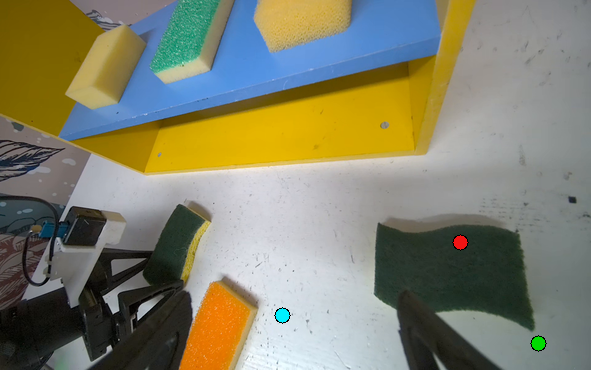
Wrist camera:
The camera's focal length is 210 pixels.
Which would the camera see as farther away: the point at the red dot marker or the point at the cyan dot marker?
The point at the cyan dot marker.

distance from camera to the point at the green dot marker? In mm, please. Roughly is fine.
160 mm.

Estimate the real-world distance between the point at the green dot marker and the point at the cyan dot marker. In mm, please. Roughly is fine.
221 mm.

